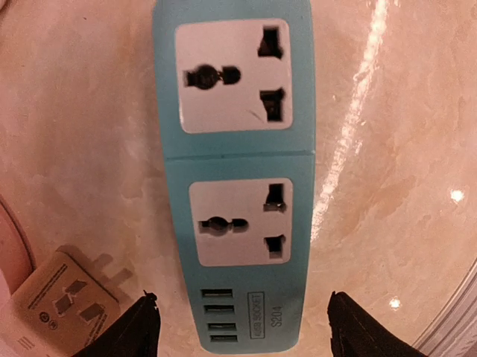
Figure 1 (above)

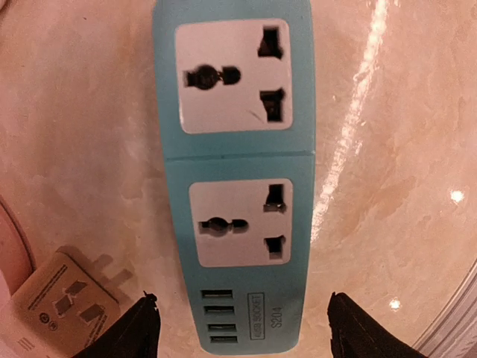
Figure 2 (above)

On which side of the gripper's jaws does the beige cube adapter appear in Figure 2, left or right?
left

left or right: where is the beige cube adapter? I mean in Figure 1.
left

